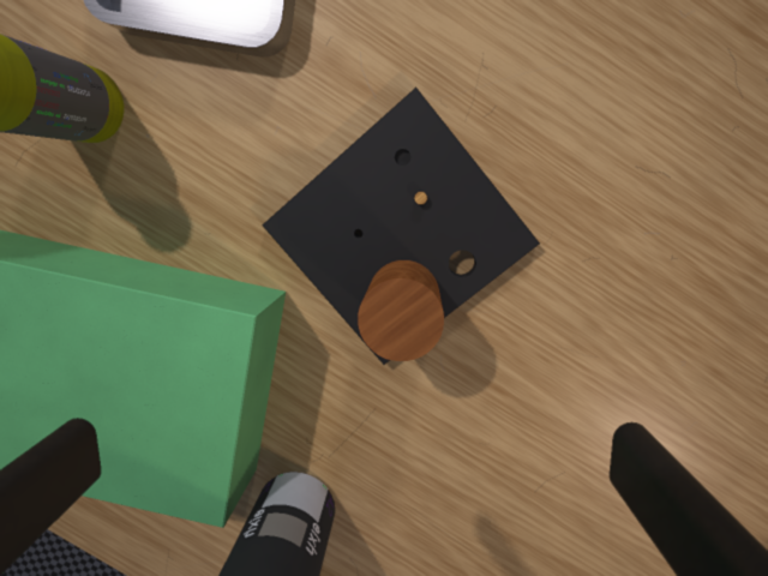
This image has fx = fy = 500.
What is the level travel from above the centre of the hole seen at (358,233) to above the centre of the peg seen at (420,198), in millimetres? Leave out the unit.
42
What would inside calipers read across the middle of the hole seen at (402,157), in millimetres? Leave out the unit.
9
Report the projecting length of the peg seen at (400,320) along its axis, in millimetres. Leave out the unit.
57
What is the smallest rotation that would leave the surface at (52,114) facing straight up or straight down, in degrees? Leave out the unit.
90
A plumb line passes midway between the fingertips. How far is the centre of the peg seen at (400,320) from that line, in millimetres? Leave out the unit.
12
